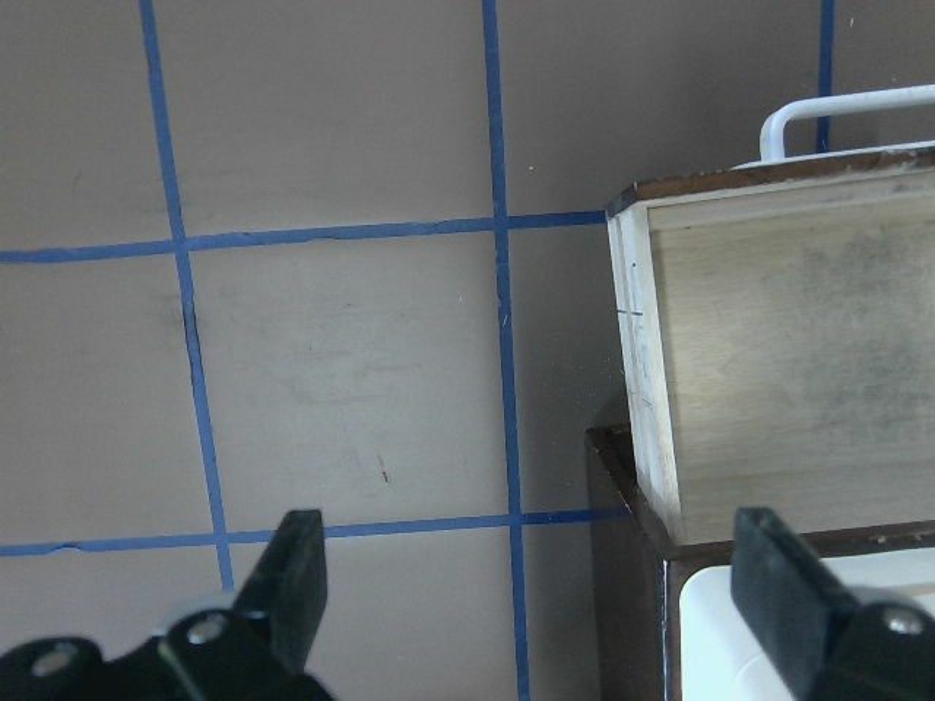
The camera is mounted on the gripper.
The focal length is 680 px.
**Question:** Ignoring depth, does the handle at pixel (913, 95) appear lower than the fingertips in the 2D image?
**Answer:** no

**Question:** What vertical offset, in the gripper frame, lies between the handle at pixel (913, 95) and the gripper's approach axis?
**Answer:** up 12.8 cm

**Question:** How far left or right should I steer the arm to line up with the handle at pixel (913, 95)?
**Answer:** right 21.4 cm

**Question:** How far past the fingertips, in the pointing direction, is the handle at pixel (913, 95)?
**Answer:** 23.9 cm

